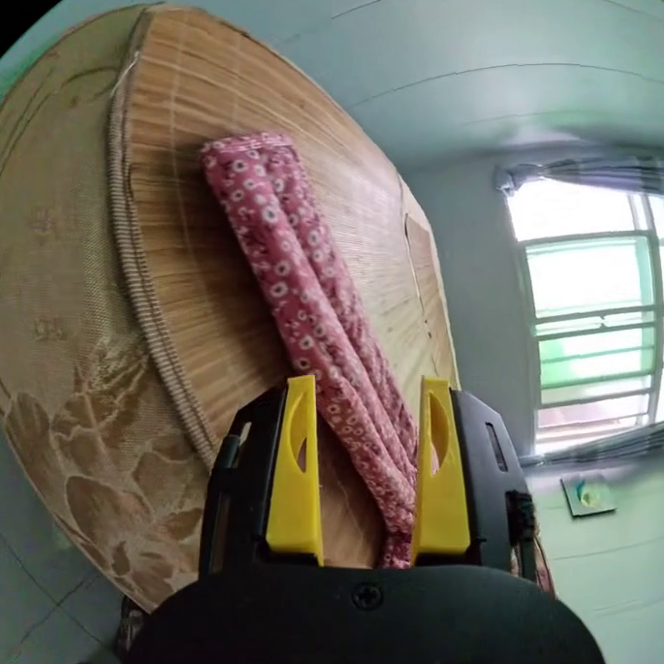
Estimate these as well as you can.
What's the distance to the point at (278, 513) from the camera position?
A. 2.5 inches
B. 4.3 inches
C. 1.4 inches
A.
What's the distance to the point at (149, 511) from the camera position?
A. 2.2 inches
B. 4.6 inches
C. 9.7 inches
B.
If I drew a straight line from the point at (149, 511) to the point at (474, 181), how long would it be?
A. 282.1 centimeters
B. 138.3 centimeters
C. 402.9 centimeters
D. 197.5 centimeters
A.
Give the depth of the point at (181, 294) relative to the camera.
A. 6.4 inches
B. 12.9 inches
A.
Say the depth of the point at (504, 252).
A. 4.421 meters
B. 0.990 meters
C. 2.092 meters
C.
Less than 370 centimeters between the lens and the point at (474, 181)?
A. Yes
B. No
A.
